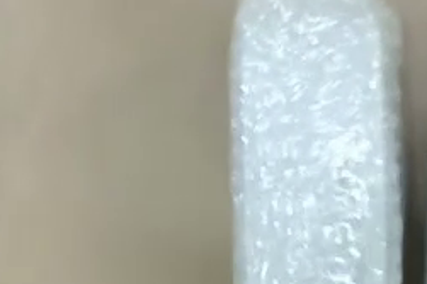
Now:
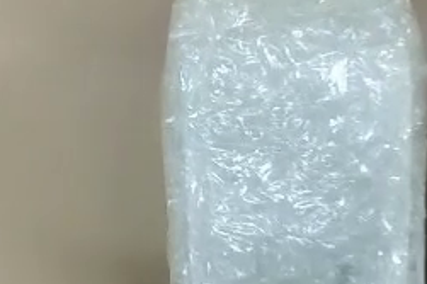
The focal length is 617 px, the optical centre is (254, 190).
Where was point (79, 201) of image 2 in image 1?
[166, 172]
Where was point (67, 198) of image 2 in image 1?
[157, 169]
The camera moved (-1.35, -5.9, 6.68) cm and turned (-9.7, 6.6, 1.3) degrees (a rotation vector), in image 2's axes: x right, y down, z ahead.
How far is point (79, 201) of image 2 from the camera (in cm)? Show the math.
In image 1: (166, 172)
Lens distortion: too large to triangulate
Depth ≈ 21.0 cm
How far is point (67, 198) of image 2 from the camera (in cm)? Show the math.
In image 1: (157, 169)
Lens distortion: too large to triangulate
Depth ≈ 21.0 cm
